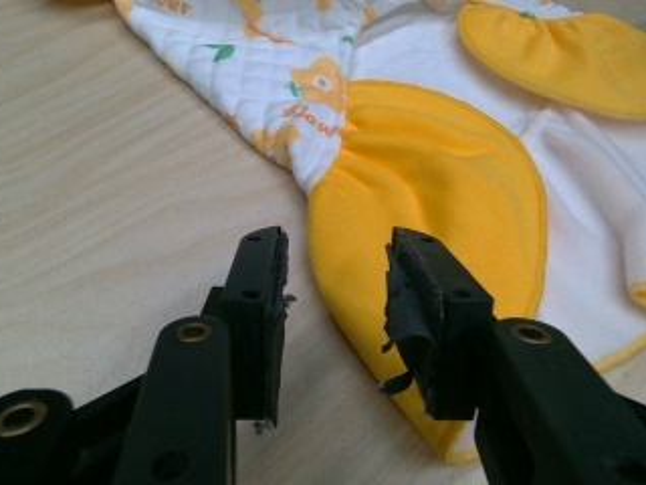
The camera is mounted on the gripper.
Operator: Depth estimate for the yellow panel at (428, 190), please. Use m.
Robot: Close to 0.157 m.
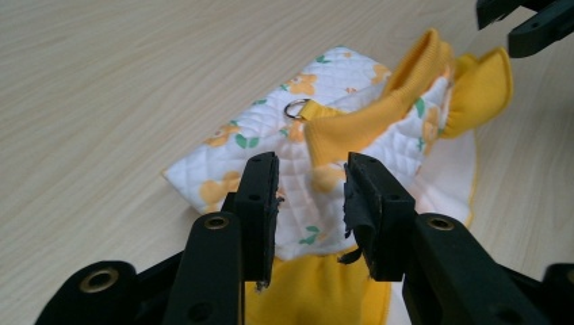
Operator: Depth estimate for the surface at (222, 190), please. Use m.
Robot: Close to 0.165 m.
